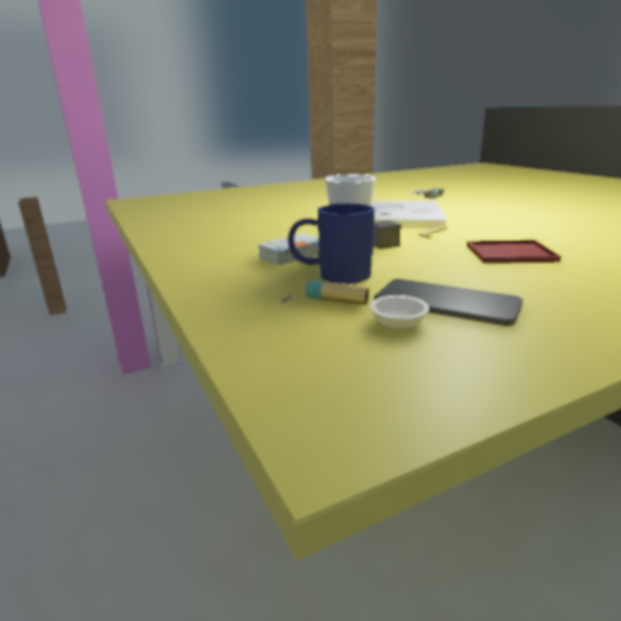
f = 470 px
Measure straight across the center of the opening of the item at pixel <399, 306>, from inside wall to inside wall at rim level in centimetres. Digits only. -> 5.0
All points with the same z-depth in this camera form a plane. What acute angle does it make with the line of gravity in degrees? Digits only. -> 23
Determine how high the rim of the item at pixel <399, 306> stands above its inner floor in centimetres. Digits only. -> 1.3
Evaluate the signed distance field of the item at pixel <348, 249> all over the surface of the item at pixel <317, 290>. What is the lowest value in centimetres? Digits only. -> 4.3
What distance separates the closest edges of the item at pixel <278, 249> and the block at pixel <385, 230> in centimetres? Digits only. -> 8.2
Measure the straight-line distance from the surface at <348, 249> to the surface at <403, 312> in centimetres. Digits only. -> 11.9
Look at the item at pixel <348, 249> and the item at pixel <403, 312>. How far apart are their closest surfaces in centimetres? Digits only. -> 9.1
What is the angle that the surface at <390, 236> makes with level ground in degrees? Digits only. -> 90
